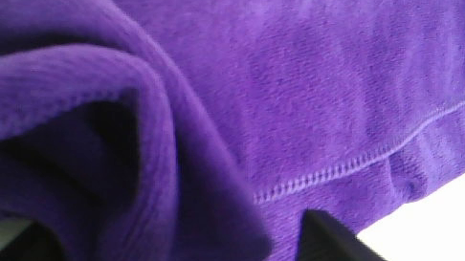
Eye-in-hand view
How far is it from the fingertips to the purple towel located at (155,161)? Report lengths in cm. 4.2 centimetres
